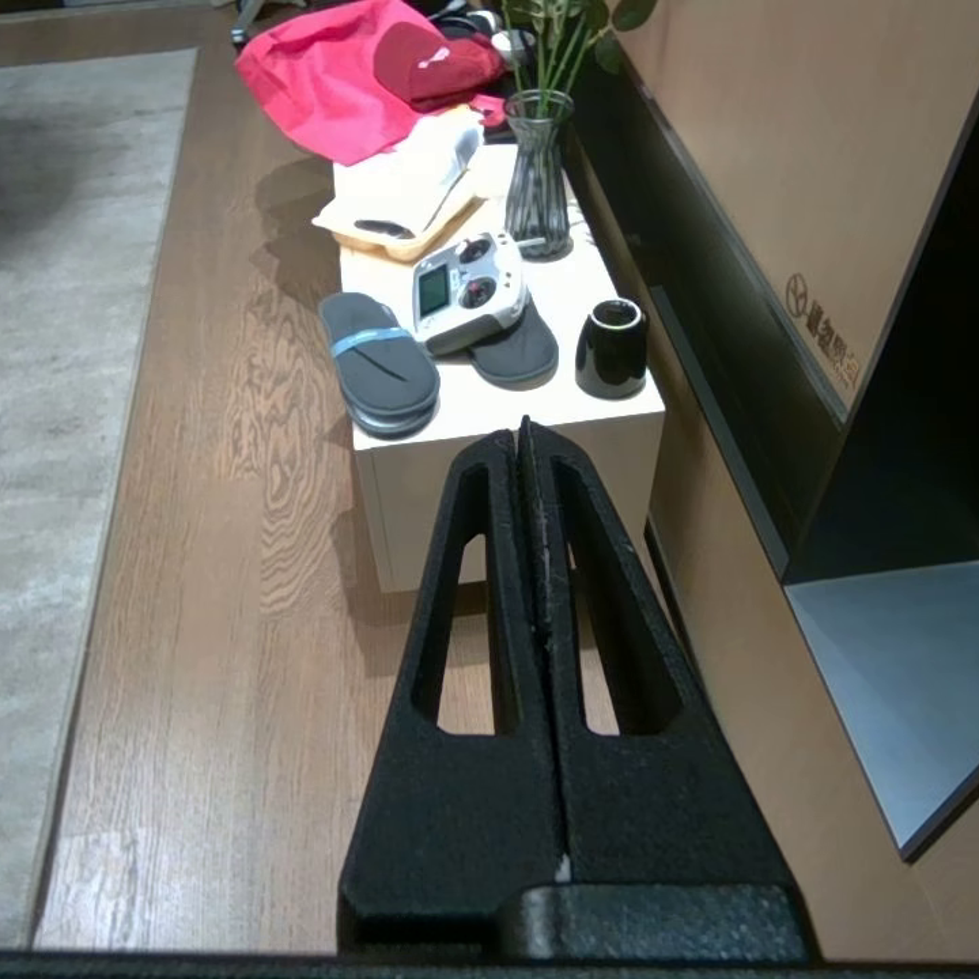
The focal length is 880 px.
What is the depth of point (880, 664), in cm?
84.0
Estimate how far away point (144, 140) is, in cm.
249.7
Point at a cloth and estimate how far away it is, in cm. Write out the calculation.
Location: (435, 70)
Opposite edges: (375, 56), (489, 81)
Size in pixels = sqrt((489 - 375)^2 + (81 - 56)^2) = 117 px
True size ≈ 22.1 cm
Distance from the camera = focal length * true size / size in pixels = 880 * 22.1 / 117 = 166.2 cm
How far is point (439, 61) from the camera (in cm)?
162.1
